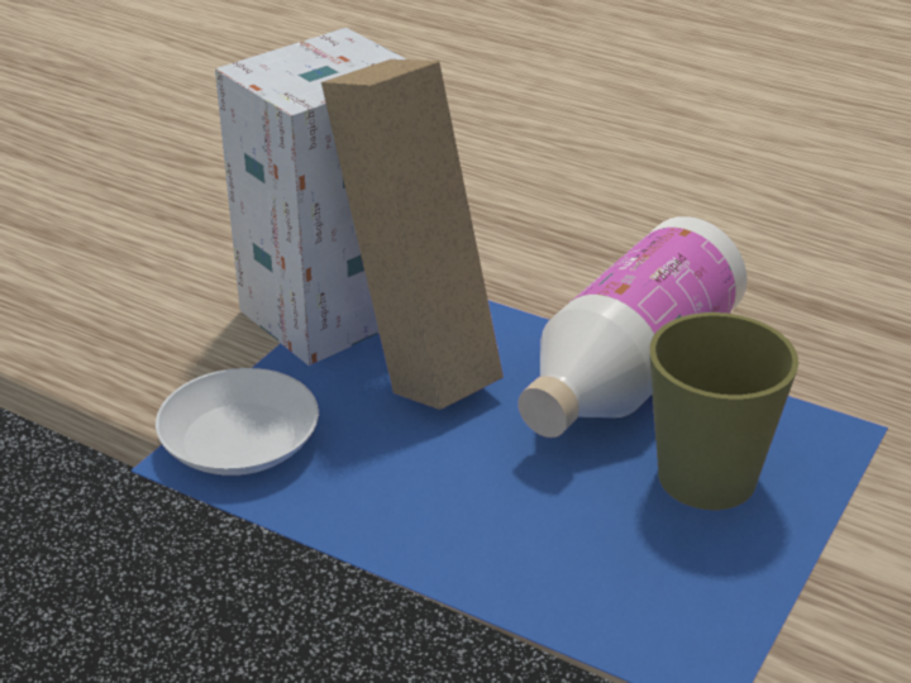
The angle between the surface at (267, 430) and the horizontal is 0 degrees.
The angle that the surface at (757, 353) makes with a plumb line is 8 degrees.
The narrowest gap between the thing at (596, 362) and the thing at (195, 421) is 11 centimeters.
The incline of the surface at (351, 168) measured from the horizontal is 90 degrees.
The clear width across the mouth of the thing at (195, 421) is 8 centimeters.
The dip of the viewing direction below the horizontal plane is 35 degrees.
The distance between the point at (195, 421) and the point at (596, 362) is 23 centimeters.
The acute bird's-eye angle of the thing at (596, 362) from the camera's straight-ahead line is 35 degrees.
